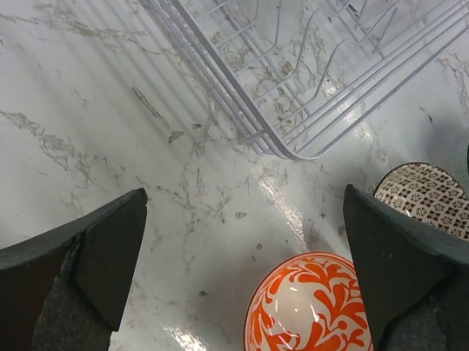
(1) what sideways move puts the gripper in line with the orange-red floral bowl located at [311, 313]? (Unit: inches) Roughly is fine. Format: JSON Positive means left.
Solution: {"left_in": -2}
